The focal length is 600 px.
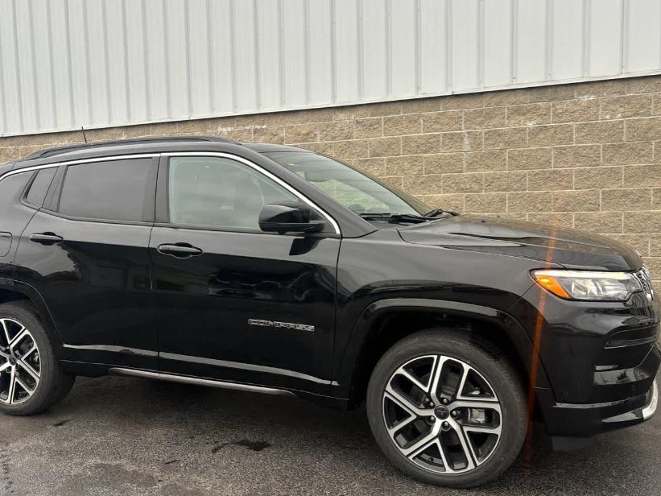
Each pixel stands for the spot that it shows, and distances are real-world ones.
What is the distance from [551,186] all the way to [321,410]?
4.02 m

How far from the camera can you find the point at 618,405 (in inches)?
114

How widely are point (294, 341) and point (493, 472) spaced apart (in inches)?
47.5

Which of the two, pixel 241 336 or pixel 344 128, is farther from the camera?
pixel 344 128

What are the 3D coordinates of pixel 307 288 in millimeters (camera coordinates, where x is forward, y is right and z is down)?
(3216, -122, 219)

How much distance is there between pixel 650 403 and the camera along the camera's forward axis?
3.07 meters

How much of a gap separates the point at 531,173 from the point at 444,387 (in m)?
4.40

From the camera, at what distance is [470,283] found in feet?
9.62

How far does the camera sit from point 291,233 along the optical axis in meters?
3.30

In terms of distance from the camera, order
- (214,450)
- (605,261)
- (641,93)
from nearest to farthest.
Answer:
1. (605,261)
2. (214,450)
3. (641,93)

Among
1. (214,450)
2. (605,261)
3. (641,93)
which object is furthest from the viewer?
(641,93)

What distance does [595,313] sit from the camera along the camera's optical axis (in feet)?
9.25

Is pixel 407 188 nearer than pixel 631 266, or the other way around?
pixel 631 266

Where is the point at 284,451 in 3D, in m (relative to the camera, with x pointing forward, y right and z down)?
(3.53, -0.27, 1.20)

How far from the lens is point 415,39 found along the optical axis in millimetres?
7106

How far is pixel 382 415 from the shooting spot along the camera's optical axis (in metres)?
3.12

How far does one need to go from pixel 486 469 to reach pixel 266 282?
148 centimetres

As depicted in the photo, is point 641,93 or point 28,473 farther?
point 641,93

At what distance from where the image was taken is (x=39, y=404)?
402 centimetres

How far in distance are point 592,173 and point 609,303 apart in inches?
165

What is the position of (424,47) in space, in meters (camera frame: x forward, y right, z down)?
(7.06, 1.10, -2.36)

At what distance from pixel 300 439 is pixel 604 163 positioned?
15.6ft

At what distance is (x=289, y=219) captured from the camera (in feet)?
10.4
